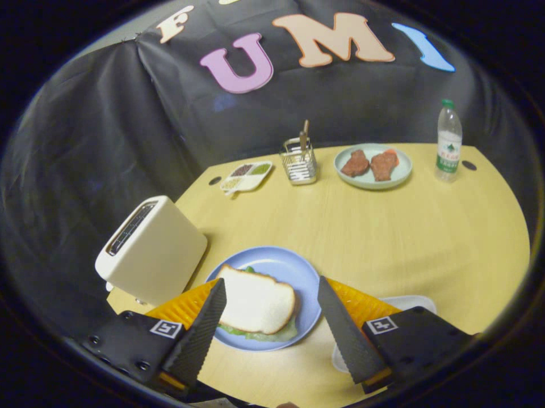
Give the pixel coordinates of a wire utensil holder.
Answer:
[299, 161]

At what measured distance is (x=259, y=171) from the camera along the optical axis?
1.947 feet

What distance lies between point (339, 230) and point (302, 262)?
0.10 meters

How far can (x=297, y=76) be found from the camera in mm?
496

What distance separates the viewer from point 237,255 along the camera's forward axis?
12.69 inches

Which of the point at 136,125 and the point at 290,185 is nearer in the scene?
the point at 290,185

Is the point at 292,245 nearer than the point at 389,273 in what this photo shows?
No

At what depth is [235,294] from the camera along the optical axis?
246 millimetres

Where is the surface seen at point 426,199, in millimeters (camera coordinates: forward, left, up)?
(292, -324, 16)

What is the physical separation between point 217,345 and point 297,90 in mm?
820

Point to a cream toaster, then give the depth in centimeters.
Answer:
(153, 249), 27.4 centimeters

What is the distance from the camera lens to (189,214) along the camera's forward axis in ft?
1.85

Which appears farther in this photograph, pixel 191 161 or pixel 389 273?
pixel 191 161

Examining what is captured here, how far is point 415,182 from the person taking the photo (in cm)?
34.0

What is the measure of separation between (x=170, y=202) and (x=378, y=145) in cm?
56.1

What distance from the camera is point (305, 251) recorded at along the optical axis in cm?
31.6

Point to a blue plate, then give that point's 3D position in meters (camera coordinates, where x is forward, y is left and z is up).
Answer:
(292, 272), at (0.273, -0.032, -0.123)

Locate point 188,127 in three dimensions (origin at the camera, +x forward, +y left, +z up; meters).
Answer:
(0.773, 0.411, 0.432)

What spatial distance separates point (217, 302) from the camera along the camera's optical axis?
10.7 centimetres

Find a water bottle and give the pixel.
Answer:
(448,141)

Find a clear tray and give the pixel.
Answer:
[411, 303]

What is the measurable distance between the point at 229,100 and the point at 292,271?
0.75 m
